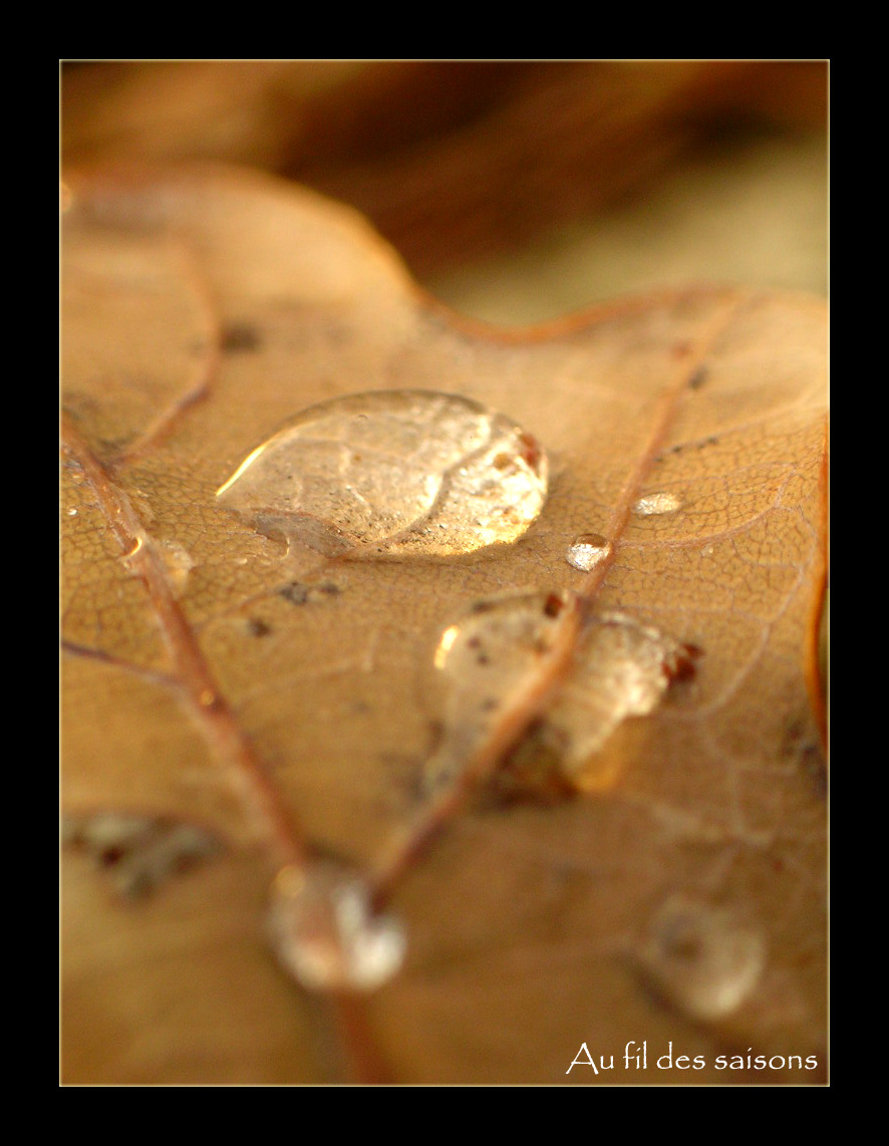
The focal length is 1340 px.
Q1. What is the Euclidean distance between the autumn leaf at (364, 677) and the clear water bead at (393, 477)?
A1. It comes to 0.7 centimetres.

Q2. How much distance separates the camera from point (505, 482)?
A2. 3.4 centimetres, roughly.

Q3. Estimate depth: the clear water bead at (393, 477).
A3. 3.4 centimetres, roughly.

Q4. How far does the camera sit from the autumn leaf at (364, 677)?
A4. I'd estimate 2.8 centimetres.

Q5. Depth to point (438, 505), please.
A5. It's about 3.3 centimetres away.

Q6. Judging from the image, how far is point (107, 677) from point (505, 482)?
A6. About 1.1 centimetres, straight-line.

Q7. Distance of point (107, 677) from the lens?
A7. Close to 2.8 centimetres.

